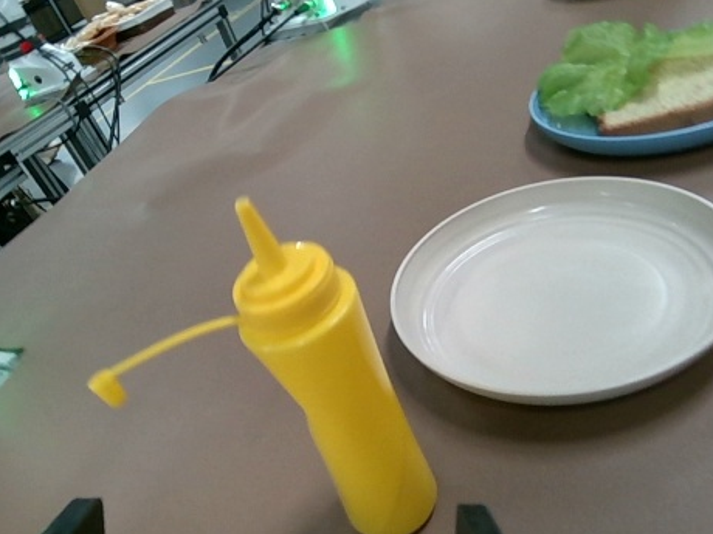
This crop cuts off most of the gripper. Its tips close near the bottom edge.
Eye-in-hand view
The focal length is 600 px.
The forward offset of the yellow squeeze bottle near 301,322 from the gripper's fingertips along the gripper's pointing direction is 46 millimeters.
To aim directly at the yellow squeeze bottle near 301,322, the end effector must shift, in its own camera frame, up.
